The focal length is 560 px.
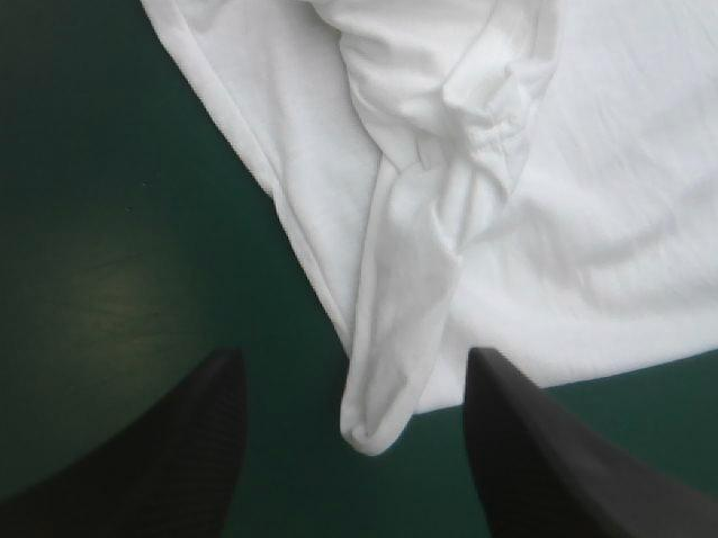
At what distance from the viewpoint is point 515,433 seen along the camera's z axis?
9.0cm

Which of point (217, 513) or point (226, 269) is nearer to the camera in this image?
point (217, 513)

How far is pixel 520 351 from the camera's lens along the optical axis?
0.251 metres

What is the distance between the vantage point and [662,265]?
0.819 feet

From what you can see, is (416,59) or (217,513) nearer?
(217,513)

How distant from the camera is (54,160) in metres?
0.242

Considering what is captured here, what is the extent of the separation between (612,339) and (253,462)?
0.174m

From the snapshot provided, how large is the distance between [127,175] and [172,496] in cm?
19.6

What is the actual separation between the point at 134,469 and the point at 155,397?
7.93 inches

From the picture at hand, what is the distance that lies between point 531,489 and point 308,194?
0.175 meters

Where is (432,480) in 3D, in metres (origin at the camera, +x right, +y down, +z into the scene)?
(0.035, 0.100, 0.271)

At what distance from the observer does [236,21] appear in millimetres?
230

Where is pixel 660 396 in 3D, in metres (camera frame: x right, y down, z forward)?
(0.138, 0.058, 0.263)

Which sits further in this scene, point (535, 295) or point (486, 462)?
point (535, 295)

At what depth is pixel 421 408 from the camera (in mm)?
260

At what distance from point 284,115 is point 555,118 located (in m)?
0.117

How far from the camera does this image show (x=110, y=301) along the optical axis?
253 millimetres

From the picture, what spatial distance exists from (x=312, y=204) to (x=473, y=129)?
0.076 metres

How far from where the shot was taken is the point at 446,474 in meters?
0.270

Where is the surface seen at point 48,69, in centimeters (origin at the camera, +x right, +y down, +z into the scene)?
(-13.3, -8.6, 23.6)

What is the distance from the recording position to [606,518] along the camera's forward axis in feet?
0.209
